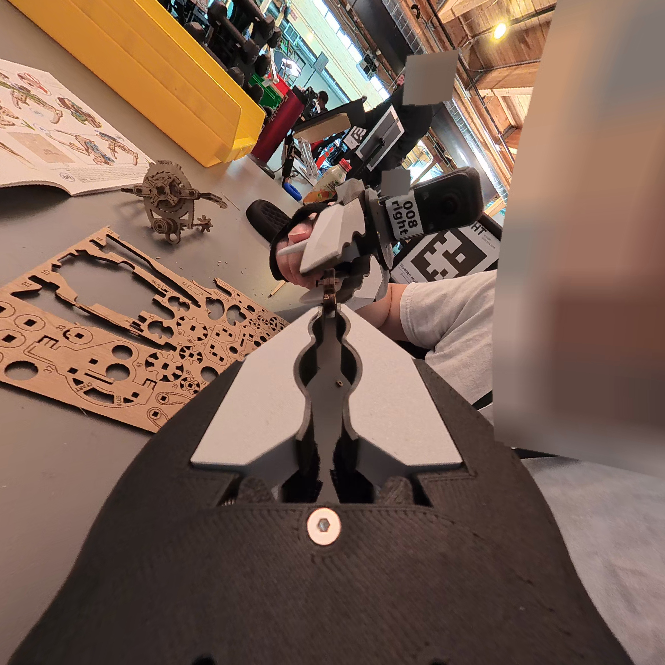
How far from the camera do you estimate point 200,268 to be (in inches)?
10.56

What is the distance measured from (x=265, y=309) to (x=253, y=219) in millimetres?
199

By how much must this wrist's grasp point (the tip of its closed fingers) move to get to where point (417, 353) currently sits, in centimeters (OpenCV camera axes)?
(14.4, 4.9, 31.5)

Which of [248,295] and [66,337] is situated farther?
[248,295]

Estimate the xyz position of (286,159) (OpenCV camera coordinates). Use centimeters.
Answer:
(-14.4, -54.1, 87.2)

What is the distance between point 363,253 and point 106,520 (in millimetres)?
232

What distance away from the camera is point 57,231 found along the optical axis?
0.605 feet

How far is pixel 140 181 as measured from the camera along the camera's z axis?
0.285 m

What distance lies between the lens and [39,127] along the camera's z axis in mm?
230

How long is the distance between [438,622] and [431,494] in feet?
0.068

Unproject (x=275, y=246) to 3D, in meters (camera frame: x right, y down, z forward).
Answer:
(-0.054, -0.082, 0.265)

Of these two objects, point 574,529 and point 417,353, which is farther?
point 417,353

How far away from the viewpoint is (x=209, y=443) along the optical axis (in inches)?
2.71

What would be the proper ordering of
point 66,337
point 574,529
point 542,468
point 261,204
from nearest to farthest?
point 66,337
point 574,529
point 542,468
point 261,204

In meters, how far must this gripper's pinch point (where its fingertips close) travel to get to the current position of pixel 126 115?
0.425

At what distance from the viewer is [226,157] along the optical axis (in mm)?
422

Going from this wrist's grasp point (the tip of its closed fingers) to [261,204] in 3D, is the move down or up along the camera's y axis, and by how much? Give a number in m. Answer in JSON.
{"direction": "up", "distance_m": 0.203}

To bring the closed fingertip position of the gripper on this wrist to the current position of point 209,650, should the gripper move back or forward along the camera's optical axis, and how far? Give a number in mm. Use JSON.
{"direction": "back", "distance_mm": 115}

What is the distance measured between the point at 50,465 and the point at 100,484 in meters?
0.020

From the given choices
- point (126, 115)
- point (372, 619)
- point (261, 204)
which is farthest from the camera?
point (261, 204)

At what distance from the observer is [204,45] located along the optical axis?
0.825 meters

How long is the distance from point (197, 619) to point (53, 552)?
109mm

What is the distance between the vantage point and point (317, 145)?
3769 millimetres

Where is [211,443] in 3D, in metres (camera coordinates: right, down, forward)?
(-0.030, 0.027, 0.069)

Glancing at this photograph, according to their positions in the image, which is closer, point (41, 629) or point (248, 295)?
point (41, 629)

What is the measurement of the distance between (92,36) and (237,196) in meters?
0.228

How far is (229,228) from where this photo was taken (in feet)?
1.189
